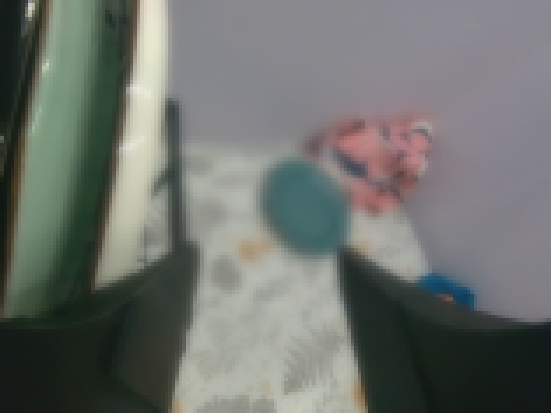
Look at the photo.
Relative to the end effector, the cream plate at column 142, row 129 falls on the left.
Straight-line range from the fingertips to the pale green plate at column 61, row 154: 8.5 cm.
